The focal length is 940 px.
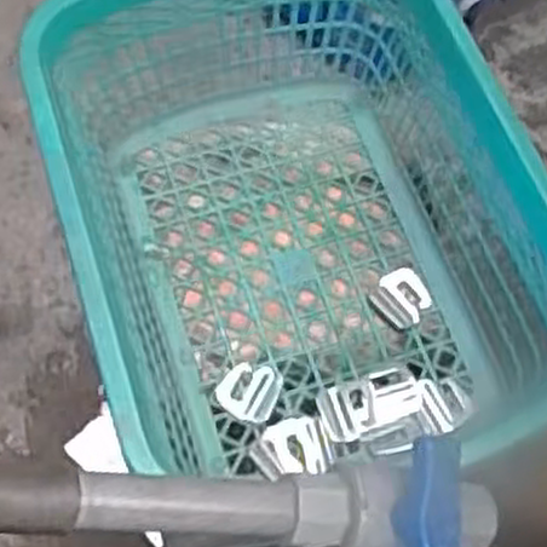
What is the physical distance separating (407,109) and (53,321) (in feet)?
2.624

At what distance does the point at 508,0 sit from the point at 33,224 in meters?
0.975

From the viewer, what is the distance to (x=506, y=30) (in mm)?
1752

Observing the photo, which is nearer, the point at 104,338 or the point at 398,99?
the point at 104,338

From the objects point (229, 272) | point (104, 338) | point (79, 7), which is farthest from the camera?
point (229, 272)

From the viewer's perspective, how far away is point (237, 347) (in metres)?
0.789

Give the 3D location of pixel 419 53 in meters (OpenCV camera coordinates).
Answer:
(0.131, -0.197, 0.821)

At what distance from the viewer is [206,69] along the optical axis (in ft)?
2.824

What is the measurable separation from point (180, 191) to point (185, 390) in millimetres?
194

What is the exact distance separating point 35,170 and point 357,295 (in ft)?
3.053

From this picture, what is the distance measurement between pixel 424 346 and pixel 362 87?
0.867 ft

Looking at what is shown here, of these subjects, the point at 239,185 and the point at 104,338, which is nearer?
the point at 104,338

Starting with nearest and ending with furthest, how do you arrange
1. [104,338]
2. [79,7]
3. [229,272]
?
1. [104,338]
2. [79,7]
3. [229,272]

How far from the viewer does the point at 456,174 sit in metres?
0.790

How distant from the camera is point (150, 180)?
2.817 feet

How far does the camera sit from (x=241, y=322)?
31.56 inches

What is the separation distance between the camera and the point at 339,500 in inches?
15.33

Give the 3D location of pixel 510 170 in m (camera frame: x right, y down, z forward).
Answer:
(0.188, -0.082, 0.732)

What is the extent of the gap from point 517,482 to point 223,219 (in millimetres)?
822

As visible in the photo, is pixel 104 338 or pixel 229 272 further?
pixel 229 272

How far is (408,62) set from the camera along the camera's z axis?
83.5cm

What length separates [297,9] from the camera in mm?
831

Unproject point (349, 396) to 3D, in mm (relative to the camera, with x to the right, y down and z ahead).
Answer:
(62, 99, 767)
